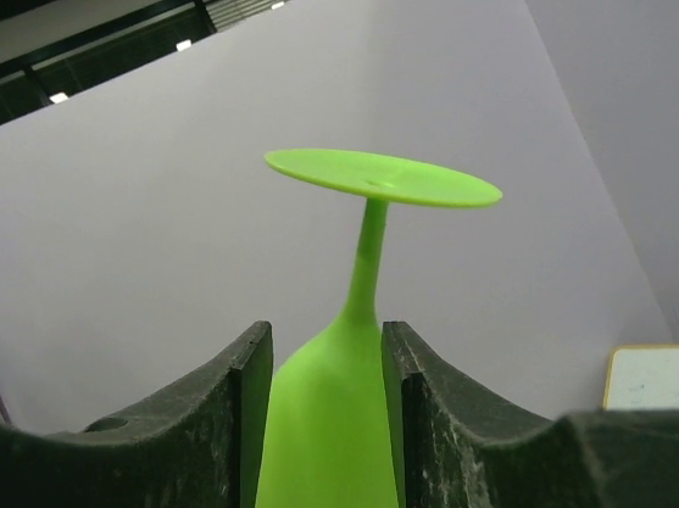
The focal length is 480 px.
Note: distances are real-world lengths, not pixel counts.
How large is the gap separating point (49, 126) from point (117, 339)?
0.323m

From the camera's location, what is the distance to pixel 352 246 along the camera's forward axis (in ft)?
2.535

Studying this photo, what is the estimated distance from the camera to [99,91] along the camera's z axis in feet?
2.330

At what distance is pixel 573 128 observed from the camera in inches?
32.93

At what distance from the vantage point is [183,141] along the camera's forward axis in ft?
2.384

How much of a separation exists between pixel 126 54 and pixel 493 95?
220.8 centimetres

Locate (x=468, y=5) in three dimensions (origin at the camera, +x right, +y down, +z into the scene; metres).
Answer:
(0.214, -0.411, 0.796)

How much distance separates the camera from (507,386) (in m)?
0.826

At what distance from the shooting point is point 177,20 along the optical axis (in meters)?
2.464

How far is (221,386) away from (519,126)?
0.834 metres

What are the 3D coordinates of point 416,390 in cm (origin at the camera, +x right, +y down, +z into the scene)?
(1.5, 2.6, 9.1)

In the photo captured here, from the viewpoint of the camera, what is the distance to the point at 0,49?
2.326m

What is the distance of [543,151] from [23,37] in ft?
8.376

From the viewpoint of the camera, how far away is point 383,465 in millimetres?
164

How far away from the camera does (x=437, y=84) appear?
0.790m

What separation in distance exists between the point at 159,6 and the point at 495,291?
7.864ft

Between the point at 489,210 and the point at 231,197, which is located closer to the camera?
the point at 231,197

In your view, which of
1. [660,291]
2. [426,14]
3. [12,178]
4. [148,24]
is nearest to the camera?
[12,178]

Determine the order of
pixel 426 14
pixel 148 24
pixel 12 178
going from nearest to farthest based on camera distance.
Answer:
pixel 12 178 → pixel 426 14 → pixel 148 24

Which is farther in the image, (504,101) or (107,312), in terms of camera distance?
(504,101)

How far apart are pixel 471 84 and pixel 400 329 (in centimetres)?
76.2

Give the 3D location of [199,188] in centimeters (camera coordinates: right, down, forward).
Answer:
(-21.1, -9.9, 73.1)

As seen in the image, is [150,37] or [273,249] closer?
[273,249]
